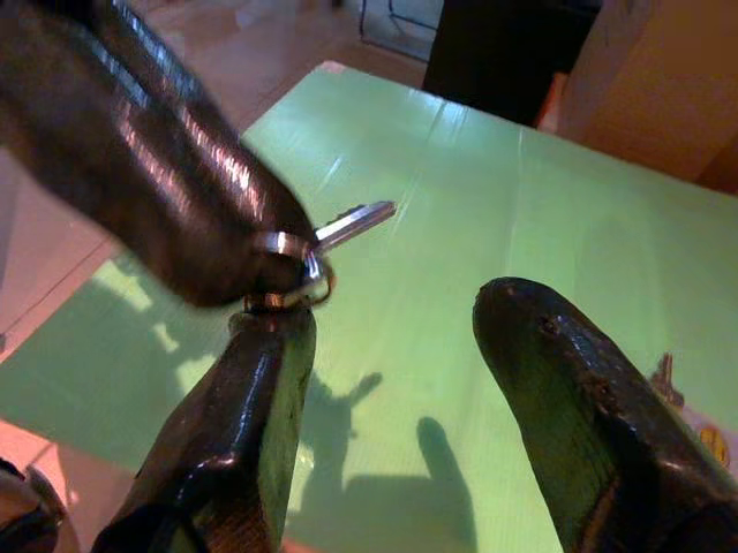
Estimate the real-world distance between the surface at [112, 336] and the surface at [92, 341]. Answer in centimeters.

roughly 0.9cm

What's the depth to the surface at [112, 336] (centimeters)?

roughly 24.1cm

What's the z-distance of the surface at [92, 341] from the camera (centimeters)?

roughly 23.7cm

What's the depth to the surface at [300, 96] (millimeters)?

roughly 419mm

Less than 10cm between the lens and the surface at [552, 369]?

yes

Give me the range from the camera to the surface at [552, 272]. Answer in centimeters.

roughly 32.9cm

